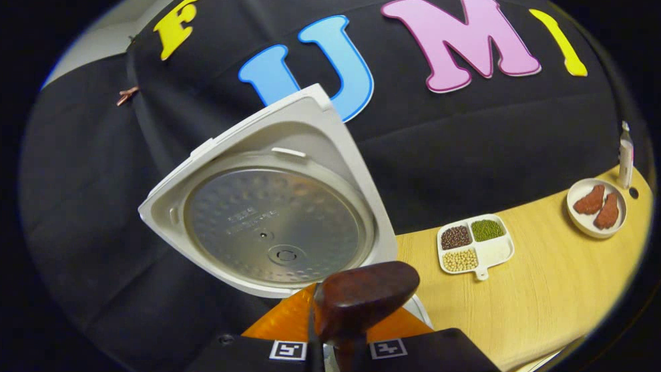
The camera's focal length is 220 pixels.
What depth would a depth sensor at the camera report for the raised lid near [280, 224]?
19.4 cm

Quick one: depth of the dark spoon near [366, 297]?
6.4 cm

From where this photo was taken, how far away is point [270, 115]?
13.1 cm

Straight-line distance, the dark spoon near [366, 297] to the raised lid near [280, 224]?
14.3 cm

